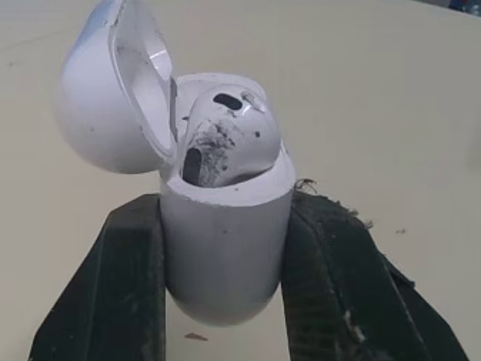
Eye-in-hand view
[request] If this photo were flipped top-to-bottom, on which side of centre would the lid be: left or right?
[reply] left
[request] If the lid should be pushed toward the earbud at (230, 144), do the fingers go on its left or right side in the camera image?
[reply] left
